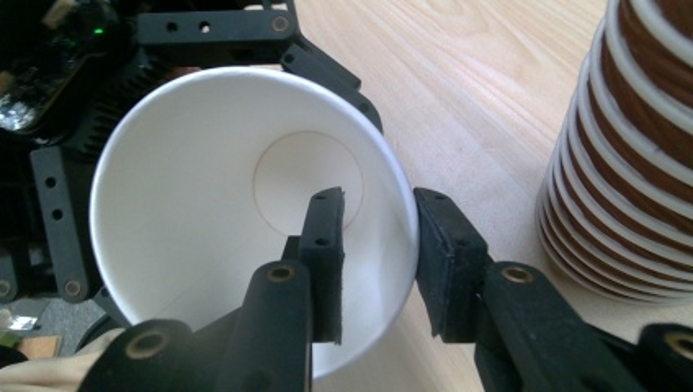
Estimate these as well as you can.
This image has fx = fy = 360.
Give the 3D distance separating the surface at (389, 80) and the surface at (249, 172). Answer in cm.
~17 cm

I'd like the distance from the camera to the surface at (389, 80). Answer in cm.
Its depth is about 28 cm.

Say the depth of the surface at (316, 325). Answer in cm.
About 7 cm.

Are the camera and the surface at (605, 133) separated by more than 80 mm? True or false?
true

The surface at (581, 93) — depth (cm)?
About 11 cm from the camera.

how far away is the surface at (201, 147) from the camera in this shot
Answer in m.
It's about 0.10 m away.

